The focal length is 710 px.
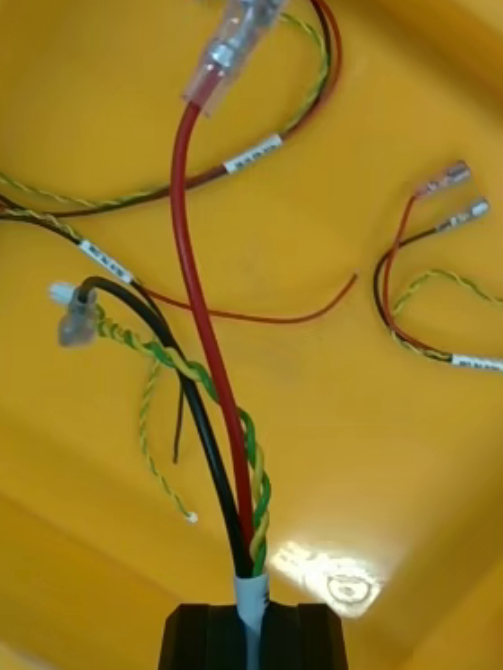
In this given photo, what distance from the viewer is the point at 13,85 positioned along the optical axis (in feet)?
0.86

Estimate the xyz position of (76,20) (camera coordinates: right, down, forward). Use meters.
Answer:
(-0.064, -0.115, 0.251)

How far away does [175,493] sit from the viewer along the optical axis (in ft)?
1.07

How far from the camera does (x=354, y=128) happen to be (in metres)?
0.26

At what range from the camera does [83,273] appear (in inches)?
11.35

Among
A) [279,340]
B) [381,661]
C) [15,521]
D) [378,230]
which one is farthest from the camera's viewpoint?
[381,661]

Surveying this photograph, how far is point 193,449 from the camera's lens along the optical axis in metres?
0.32

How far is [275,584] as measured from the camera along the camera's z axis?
1.118 feet

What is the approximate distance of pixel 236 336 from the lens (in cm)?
29.4

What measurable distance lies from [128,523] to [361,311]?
0.15 meters

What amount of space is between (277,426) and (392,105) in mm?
141

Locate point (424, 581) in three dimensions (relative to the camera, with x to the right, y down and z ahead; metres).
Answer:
(0.080, 0.113, 0.335)

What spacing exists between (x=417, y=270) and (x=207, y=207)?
8.6 centimetres

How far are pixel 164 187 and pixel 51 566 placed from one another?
0.18m

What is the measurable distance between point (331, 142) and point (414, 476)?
0.15 meters

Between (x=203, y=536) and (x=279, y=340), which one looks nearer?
(x=279, y=340)

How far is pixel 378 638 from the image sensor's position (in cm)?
35.0

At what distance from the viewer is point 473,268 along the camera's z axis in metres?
0.28

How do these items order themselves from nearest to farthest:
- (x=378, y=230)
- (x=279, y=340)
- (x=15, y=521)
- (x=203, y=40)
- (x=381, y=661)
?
(x=203, y=40), (x=378, y=230), (x=279, y=340), (x=15, y=521), (x=381, y=661)

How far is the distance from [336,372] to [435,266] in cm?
6.0

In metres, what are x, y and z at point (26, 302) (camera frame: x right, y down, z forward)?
(-0.094, -0.014, 0.295)

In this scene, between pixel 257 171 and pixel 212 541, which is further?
pixel 212 541

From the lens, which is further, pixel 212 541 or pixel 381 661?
pixel 381 661
